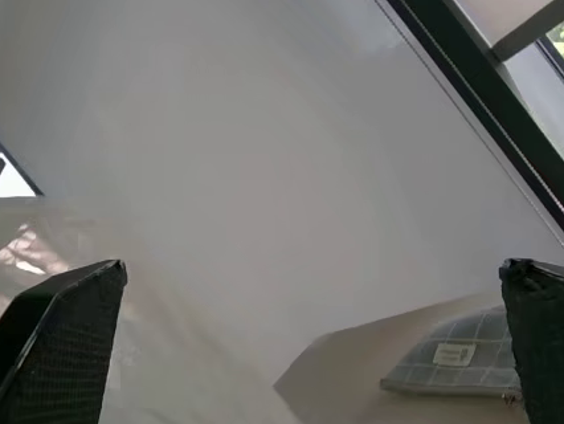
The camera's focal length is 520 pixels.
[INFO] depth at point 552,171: 78 cm
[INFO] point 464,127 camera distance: 83 cm
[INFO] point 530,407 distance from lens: 9 cm
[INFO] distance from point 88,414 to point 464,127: 83 cm
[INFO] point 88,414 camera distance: 8 cm
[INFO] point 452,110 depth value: 84 cm
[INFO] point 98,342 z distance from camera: 9 cm
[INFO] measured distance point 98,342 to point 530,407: 8 cm
